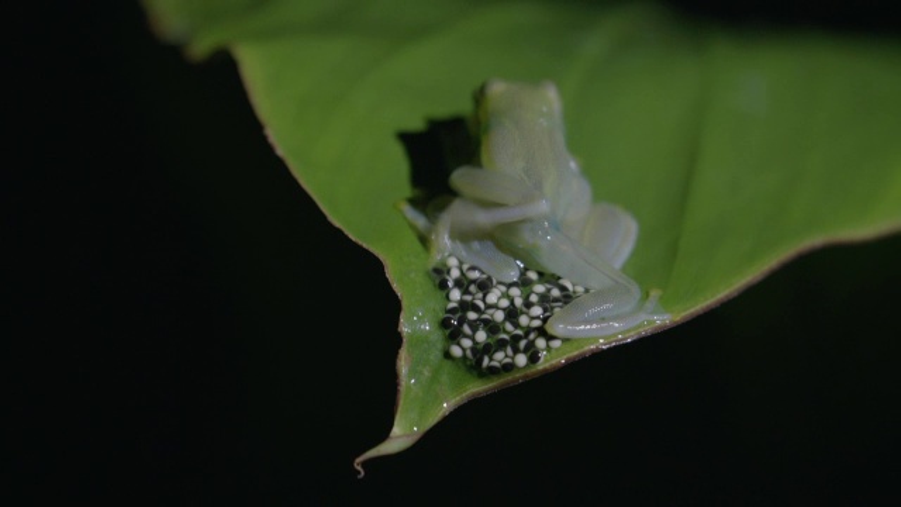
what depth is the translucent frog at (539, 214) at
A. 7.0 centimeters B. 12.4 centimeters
B
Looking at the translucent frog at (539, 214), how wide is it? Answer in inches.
0.6 inches
